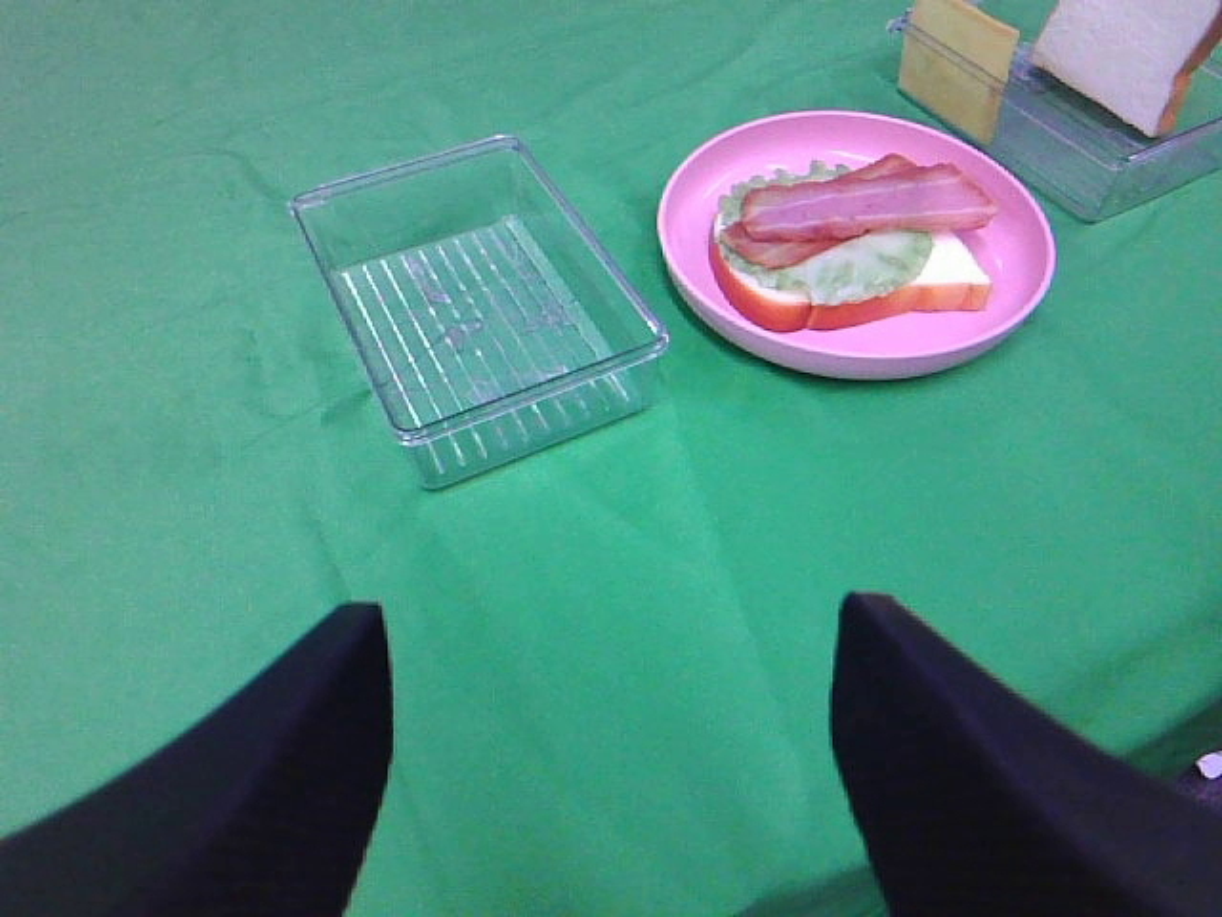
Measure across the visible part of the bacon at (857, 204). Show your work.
Real size ~ 13.5 cm
Opposite edges: (743, 213), (986, 194)
Size in pixels = sqrt((986 - 743)**2 + (213 - 194)**2) = 244 px
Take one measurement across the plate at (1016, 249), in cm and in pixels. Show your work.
Real size ~ 20.7 cm
Opposite edges: (659, 206), (1047, 284)
Size in pixels = sqrt((1047 - 659)**2 + (284 - 206)**2) = 396 px
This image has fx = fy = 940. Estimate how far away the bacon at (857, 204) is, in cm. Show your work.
Depth = focal length * real size / size in pixels = 940 * 13.5 / 244 = 52.0 cm
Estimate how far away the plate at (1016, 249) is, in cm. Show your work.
Depth = focal length * real size / size in pixels = 940 * 20.7 / 396 = 49.1 cm
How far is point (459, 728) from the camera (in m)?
0.365
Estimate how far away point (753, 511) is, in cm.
43.0
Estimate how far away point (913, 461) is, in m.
0.447
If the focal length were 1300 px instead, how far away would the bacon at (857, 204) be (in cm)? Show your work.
Depth = focal length * real size / size in pixels = 1300 * 13.5 / 244 = 71.9 cm
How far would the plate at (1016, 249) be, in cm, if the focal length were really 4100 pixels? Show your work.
Depth = focal length * real size / size in pixels = 4100 * 20.7 / 396 = 214.3 cm
